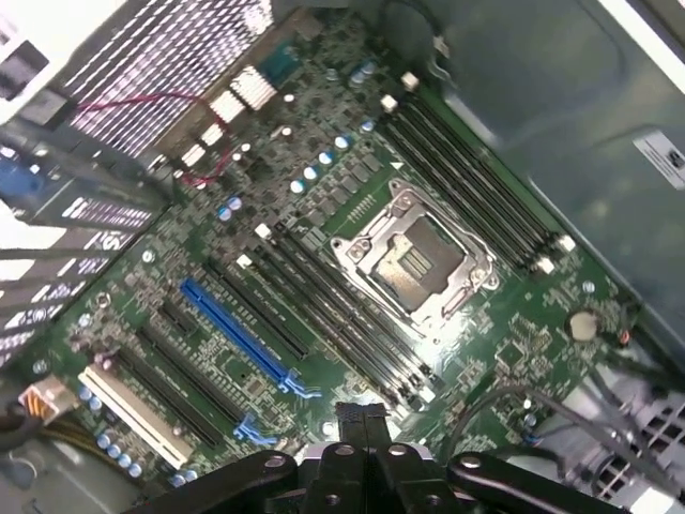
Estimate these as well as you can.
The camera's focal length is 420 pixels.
lens-to-socket located at (414,259) distance (cm) = 28.5
Euclidean the socket located at (414,259)–the spot at (419,314) (cm) = 3.7
the spot at (273,69) observed depth (cm) = 27.2
nearest to cam (the spot at (426,182)|the spot at (548,140)) = spot at (548,140)
real distance the spot at (426,182) to the spot at (111,408) (cm) = 25.0
